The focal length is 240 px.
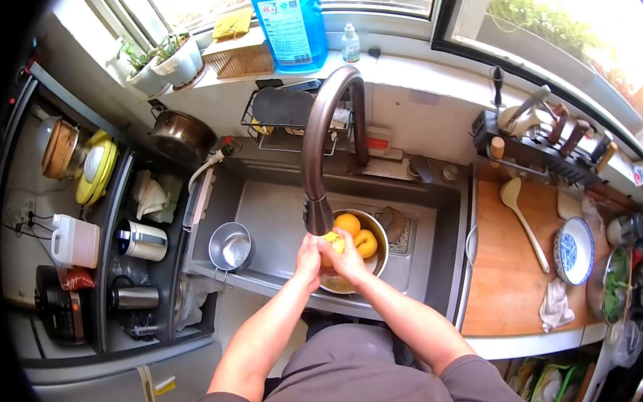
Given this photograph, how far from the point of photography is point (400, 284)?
0.709 meters

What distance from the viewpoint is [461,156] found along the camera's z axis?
551mm

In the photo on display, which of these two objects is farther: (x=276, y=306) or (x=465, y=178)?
(x=465, y=178)

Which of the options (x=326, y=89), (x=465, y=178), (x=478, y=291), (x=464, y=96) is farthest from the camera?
(x=465, y=178)

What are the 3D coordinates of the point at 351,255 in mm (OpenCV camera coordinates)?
(59, 109, 462)

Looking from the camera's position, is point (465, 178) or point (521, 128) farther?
point (465, 178)

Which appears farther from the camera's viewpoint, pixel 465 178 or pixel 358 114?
pixel 465 178

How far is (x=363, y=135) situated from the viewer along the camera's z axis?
1.617 ft

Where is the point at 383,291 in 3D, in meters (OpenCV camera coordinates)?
(0.107, 0.159, 0.384)

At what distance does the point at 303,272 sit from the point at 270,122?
0.305 m

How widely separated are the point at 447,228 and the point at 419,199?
14.1 centimetres

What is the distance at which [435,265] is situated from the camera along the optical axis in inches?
27.15

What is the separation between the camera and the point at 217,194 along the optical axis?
0.745m

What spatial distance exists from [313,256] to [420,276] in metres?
0.430

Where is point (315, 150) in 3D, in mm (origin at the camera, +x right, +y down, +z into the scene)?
(-8, -57, 266)

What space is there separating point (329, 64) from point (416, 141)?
11.18 inches

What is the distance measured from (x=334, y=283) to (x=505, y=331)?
0.481 metres

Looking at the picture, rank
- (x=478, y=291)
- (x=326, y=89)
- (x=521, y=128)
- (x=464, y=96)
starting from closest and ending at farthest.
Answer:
(x=326, y=89), (x=521, y=128), (x=464, y=96), (x=478, y=291)

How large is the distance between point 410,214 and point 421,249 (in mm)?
124

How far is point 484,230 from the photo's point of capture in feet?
1.610

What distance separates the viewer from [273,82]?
0.454 metres

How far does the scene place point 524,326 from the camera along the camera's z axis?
1.275 feet

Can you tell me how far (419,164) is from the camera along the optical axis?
0.552 metres
